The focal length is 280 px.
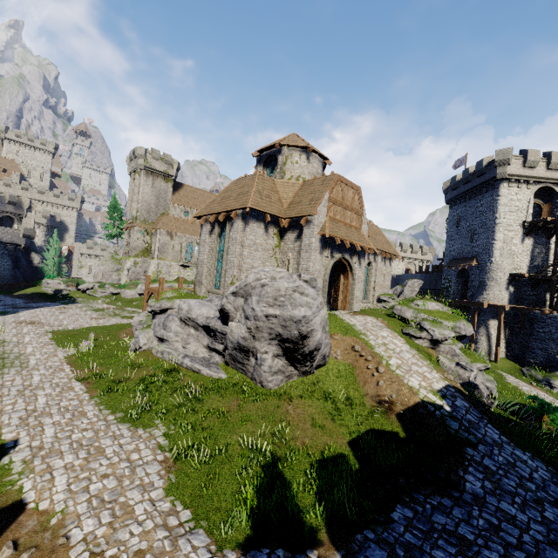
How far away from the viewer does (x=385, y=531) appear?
6.75 metres

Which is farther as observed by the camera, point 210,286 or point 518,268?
point 518,268

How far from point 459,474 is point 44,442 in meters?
12.7

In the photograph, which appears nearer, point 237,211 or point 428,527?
point 428,527

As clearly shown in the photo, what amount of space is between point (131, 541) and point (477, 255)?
130 feet

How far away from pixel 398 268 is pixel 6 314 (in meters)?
60.9

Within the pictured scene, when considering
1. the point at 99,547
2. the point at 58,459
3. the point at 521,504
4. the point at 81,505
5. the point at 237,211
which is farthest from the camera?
the point at 237,211

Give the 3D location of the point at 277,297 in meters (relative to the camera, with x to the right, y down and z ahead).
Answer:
(-0.05, 0.78, 11.68)

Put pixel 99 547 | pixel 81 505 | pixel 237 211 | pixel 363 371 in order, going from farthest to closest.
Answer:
1. pixel 237 211
2. pixel 363 371
3. pixel 81 505
4. pixel 99 547

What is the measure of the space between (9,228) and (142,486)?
61442mm

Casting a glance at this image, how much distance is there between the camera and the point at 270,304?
11.8 metres

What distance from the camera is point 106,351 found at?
57.1ft

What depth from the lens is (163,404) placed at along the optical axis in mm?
11039

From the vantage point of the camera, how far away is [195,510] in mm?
7035

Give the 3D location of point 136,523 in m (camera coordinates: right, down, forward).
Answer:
(-3.24, 5.55, 6.34)

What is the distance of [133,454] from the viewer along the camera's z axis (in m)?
8.63

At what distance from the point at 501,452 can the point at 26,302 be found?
48.3m

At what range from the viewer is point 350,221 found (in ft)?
65.1

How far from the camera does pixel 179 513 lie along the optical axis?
6840 millimetres

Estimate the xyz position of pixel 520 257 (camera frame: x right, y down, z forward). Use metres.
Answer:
(26.80, -2.37, 30.91)

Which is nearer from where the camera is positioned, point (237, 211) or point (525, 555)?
point (525, 555)

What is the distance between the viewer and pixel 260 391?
500 inches

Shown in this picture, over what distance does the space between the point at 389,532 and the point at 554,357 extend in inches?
1134
